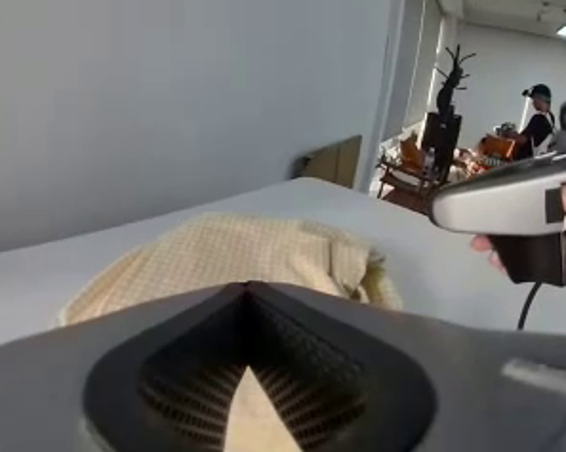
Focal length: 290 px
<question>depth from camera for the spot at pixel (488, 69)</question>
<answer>343.3 centimeters from the camera.</answer>
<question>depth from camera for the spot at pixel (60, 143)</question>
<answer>31.7 centimeters from the camera.</answer>
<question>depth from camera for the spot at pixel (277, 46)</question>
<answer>60.3 centimeters from the camera.</answer>
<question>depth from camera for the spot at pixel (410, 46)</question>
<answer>221.9 centimeters from the camera.</answer>
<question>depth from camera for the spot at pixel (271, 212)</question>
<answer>47.1 centimeters from the camera.</answer>
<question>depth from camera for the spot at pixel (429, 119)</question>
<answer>269.1 centimeters from the camera.</answer>
